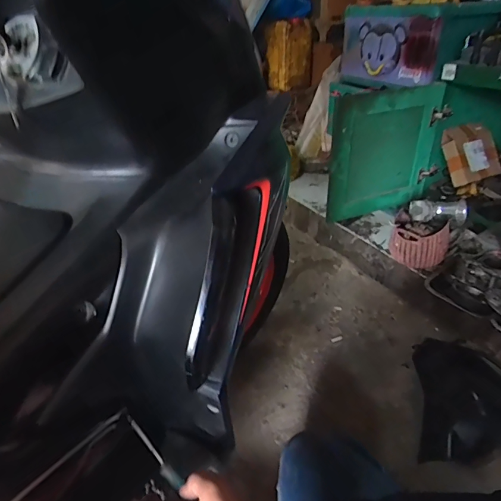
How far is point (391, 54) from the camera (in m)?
1.284
